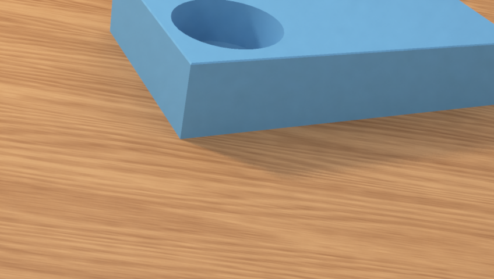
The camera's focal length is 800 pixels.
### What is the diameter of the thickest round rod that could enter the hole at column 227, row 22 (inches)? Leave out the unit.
1.8

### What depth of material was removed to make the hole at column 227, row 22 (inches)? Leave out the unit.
0.8

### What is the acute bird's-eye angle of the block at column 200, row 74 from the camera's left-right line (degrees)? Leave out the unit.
25

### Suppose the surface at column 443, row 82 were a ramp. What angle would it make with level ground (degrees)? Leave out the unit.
90

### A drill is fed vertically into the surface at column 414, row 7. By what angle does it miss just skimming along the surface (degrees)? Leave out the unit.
90

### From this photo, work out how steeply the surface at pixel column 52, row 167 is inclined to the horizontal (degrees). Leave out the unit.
0

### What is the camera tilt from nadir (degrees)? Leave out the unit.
58

